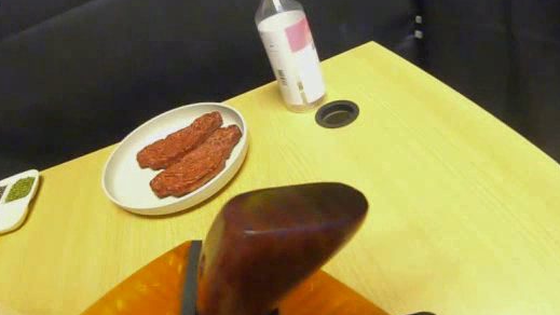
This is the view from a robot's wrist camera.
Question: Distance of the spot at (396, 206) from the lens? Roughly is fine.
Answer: Around 29 cm

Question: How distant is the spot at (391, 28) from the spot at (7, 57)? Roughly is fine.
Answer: Around 81 cm

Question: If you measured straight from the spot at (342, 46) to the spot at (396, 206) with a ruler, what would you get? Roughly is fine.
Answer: Around 51 cm

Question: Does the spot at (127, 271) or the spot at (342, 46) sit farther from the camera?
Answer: The spot at (342, 46)

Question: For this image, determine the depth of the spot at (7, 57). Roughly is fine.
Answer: Around 45 cm

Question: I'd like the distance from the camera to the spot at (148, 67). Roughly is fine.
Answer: Around 56 cm

